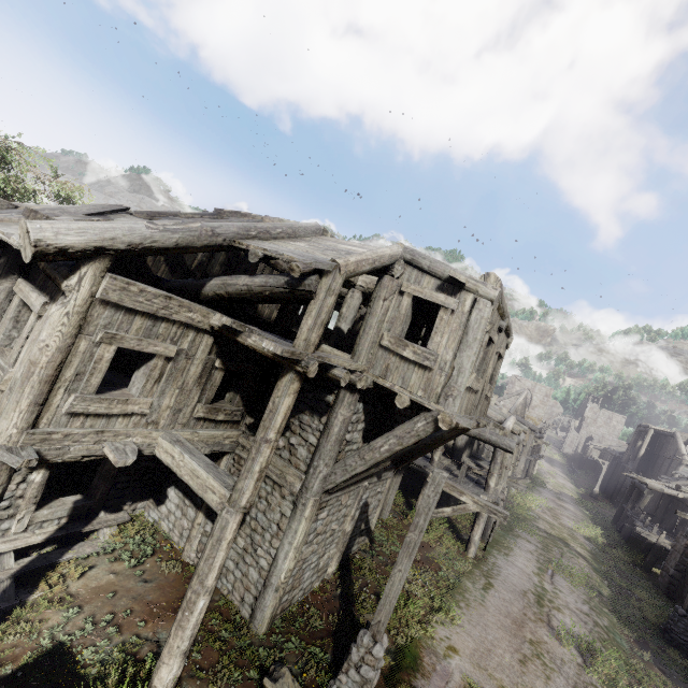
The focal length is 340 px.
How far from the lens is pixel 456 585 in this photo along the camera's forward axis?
11.4m

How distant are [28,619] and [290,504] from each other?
5.31m

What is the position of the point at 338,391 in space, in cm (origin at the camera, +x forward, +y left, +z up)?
(797, 14, -111)

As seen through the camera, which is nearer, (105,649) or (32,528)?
(105,649)

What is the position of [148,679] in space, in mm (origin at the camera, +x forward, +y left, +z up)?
(5875, 3332, -5737)

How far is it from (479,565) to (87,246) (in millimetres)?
15518

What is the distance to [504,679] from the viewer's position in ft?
27.2

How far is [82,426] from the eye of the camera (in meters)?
5.88

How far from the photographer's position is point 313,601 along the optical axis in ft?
29.0

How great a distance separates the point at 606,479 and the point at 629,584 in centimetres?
3766

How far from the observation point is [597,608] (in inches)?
516

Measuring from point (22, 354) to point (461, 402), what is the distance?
7.94m

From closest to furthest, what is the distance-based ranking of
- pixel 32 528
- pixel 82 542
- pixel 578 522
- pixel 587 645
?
pixel 32 528
pixel 82 542
pixel 587 645
pixel 578 522

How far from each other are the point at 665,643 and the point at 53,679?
63.3 feet

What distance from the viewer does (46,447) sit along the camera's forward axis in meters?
5.44

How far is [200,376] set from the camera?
7.40 metres

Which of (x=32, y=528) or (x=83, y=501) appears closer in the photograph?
(x=32, y=528)

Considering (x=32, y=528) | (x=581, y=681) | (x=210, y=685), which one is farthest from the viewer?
(x=581, y=681)

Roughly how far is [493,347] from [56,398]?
9014 millimetres

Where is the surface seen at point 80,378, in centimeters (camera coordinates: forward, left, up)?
(560, 430, -57)

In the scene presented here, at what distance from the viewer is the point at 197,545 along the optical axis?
890cm

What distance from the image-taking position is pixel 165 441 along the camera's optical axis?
6938 mm

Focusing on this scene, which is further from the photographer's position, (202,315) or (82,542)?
(82,542)
